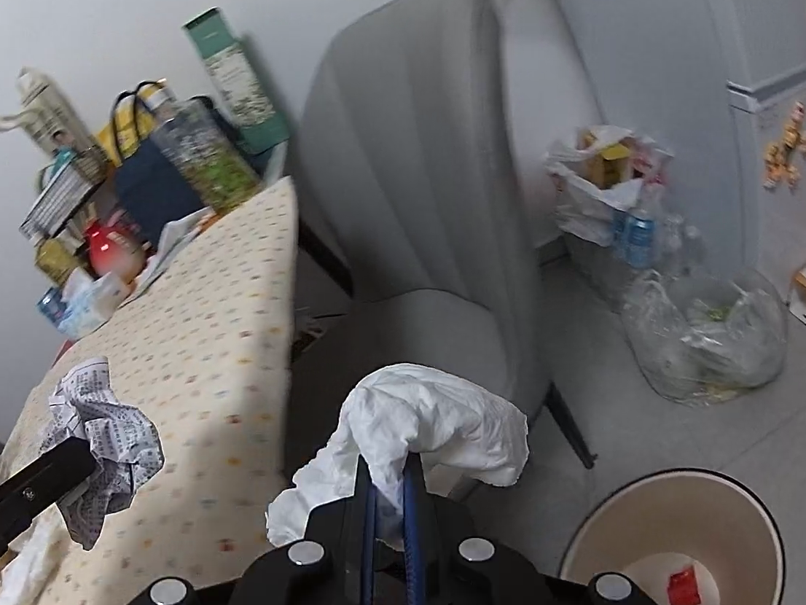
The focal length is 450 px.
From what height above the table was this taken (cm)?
14.7
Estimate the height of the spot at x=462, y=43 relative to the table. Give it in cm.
8.3
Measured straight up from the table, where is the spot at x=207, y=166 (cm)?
8.5
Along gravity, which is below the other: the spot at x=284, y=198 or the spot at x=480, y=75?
spot at x=284, y=198
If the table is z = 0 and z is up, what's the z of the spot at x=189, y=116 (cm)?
16.5
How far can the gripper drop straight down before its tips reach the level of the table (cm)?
4.5
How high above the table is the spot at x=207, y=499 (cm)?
0.0
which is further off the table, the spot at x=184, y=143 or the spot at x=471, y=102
spot at x=184, y=143
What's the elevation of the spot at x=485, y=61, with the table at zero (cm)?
6.2
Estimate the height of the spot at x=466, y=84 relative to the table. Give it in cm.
5.0
